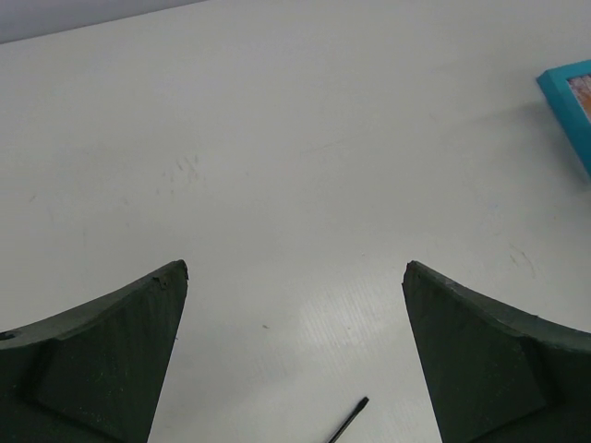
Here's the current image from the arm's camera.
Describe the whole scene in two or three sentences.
A pale, mostly bare surface with some faint marks and scuffs fills most of the view. Two dark gripper fingers reach in from the lower left and lower right, with a thin dark stick-like object between them at the bottom edge. Part of a blue-edged object is visible at the right side.

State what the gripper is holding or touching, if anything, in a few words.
Nothing that can be seen.

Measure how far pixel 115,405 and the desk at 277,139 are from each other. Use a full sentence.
The straight-line distance between pixel 115,405 and the desk at 277,139 is 379 mm.

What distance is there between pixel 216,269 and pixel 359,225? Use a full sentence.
The segment joining pixel 216,269 and pixel 359,225 has a length of 168 mm.

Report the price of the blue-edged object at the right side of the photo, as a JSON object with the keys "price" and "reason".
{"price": null, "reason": "The photo shows no price for this object, so it can't be told from the image."}

